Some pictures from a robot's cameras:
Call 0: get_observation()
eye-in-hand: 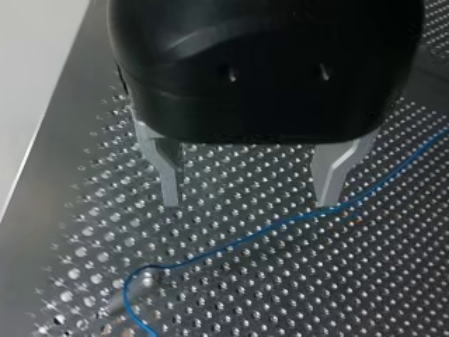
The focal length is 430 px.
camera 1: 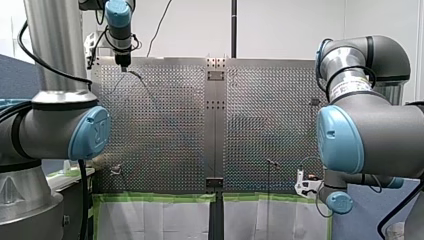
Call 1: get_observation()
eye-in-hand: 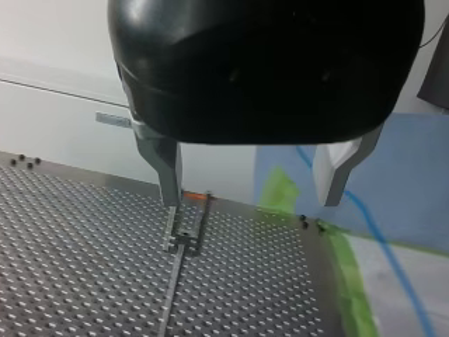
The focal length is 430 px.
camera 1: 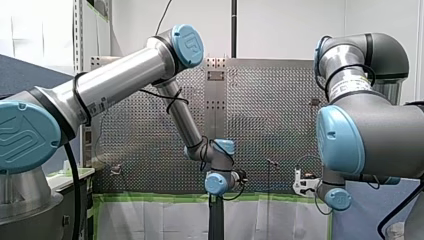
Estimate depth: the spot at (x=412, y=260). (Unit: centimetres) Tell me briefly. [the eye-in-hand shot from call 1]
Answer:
72.4 cm.
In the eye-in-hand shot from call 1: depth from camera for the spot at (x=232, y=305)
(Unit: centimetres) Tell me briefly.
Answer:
About 50.2 cm from the camera.
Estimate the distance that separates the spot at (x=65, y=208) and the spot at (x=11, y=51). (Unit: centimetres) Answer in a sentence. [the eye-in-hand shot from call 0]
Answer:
The distance is about 18.4 cm.
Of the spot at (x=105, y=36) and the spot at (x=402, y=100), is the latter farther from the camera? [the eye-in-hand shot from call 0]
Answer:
yes
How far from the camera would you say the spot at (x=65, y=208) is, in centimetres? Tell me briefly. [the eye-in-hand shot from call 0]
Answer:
39.6 cm or so.
